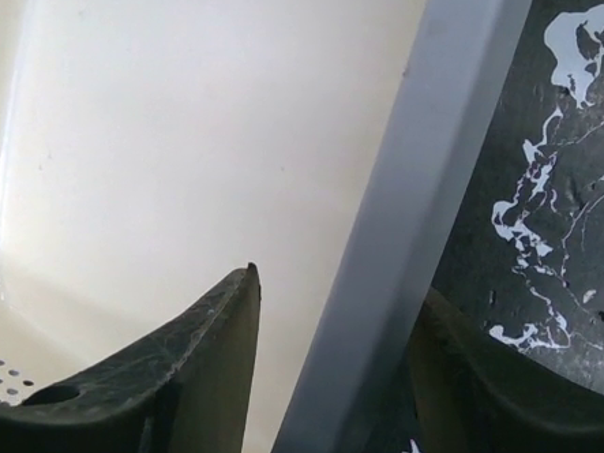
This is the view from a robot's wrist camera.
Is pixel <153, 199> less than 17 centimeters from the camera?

no

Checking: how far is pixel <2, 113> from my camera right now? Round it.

approximately 31 centimeters

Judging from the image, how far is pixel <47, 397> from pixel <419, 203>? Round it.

approximately 6 centimeters

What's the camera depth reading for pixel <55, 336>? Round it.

approximately 32 centimeters

